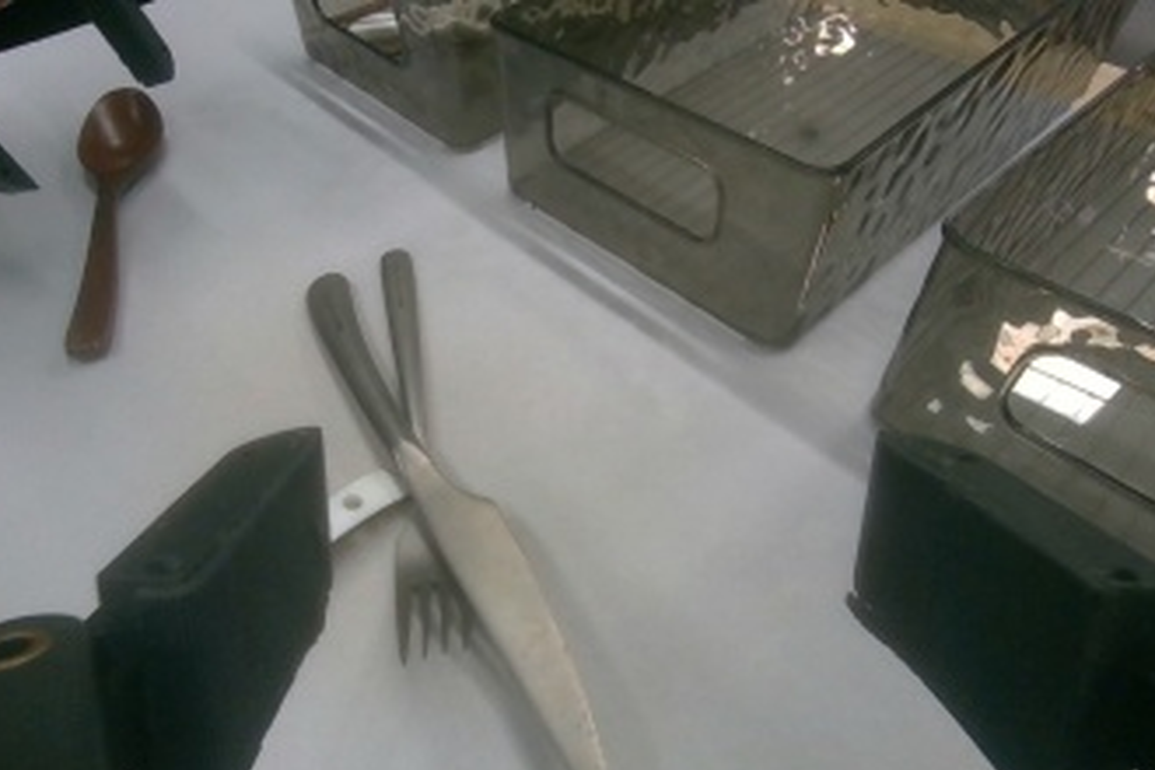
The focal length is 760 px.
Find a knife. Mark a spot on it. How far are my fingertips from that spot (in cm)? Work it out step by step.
Where the fingertips would meet: at (583, 465), depth ≈ 11.2 cm
Knife: at (467, 530), depth ≈ 22.2 cm
Forward = object depth − fingertip depth = 22.2 − 11.2 = 11.0 cm
Right of the fingertips ≈ -2.5 cm
Down from the fingertips ≈ 2.5 cm
Straight-line distance = √(forward² + right² + down²) = √(11.0² + (-2.5)² + 2.5²) = 11.6 cm
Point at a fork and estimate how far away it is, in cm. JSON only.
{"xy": [435, 607], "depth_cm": 22.1}
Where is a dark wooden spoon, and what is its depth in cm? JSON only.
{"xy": [120, 138], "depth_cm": 36.3}
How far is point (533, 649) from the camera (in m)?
0.195
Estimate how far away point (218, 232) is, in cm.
34.0
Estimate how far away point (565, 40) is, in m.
0.320
